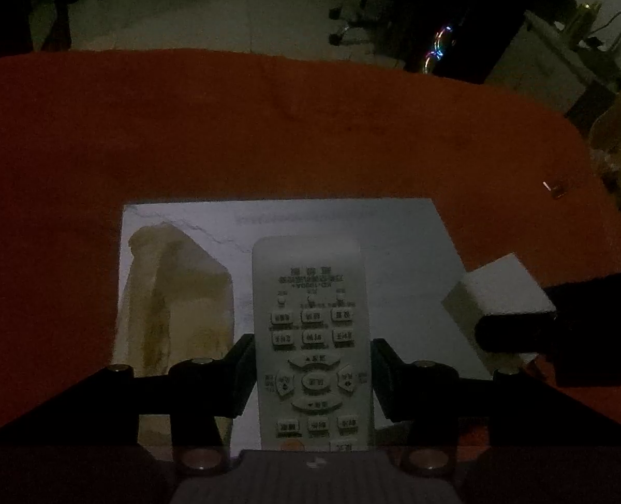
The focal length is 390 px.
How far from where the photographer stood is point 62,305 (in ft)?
1.022

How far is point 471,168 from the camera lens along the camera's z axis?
0.573 meters

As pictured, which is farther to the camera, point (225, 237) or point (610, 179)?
point (610, 179)

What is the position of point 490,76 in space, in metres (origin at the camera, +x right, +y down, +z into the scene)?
(0.632, -0.621, 1.149)

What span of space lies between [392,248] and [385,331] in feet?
0.313

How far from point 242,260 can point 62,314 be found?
0.606 feet

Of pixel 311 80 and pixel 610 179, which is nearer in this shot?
pixel 311 80

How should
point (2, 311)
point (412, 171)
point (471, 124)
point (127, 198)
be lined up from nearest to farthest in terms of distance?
point (2, 311), point (127, 198), point (412, 171), point (471, 124)

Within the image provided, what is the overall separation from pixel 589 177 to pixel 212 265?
83.2 cm

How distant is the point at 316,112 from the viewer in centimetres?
55.5

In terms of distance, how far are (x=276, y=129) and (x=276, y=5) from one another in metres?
1.706

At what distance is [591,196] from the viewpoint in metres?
0.655

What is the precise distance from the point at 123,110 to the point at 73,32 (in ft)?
4.796

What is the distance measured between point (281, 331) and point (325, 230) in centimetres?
25.5

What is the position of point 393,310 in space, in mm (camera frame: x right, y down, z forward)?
(77, 55, 352)

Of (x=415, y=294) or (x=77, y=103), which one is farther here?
(x=77, y=103)

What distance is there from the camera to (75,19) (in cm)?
139.9

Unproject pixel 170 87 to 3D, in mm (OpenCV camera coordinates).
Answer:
(-211, -249, 517)

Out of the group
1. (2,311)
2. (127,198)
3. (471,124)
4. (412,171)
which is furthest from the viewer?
(471,124)

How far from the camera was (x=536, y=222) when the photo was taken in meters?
0.547

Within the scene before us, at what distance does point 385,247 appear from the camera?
393 millimetres

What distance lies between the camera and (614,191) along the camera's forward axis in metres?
0.731

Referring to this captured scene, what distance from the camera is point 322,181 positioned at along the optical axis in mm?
477
